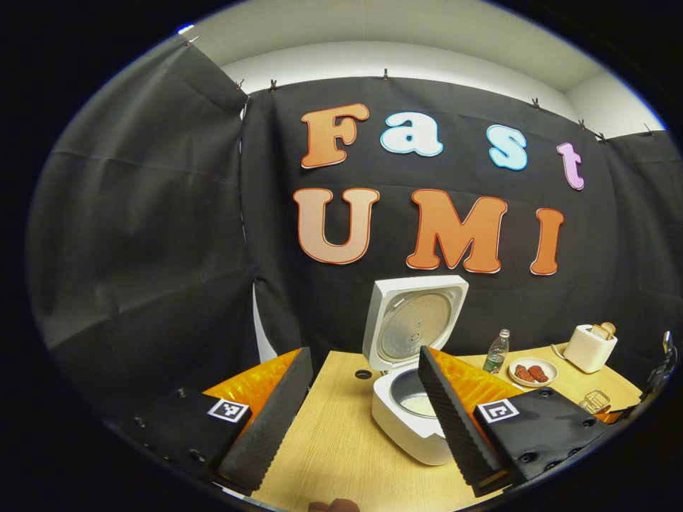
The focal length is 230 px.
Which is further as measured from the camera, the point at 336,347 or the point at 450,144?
the point at 336,347

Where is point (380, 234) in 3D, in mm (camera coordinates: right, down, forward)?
(138, -87, 785)

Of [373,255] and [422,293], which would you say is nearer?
[422,293]

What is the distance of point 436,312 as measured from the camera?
43.8 cm

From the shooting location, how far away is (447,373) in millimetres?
100

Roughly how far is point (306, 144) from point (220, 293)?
2.350 feet

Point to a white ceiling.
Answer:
(398, 21)

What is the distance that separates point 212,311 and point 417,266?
2.422ft

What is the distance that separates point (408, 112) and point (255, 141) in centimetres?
66.3

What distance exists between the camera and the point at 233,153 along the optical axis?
2.652ft

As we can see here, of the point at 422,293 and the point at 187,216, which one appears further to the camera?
the point at 187,216

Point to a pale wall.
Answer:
(405, 53)

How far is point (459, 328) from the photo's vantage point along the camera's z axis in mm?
753

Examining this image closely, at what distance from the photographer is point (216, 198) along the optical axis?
73.0 cm

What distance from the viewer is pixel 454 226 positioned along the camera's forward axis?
2.339 feet

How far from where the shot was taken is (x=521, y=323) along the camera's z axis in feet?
2.242

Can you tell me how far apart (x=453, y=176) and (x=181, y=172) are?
0.918 meters

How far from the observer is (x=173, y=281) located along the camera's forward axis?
0.512 metres

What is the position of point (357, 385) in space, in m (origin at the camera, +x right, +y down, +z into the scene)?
(0.040, 0.456, 0.597)
